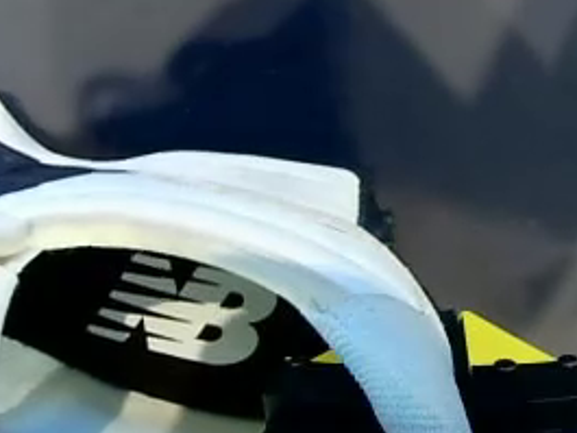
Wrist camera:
### How far does the spot at pixel (571, 33) lie from the point of view of this shot in millimeters? Roughly is fine. Leave out the unit.
163

### How far does the spot at pixel (81, 66) lie from the point of view of this shot in millimeters? Roughly is fine. Leave out the unit.
170

### How far does the spot at pixel (364, 144) lie from the point of view of this shot in millimeters? Roughly is fine. Leave out the unit.
173

### How far does the spot at pixel (316, 22) lie from the point of view of this shot in millimeters? Roughly is fine. Leave out the unit.
165

### How far does the spot at pixel (131, 212) lie from the point of view of this shot in millimeters? Roughly is fine. Leave out the unit.
84

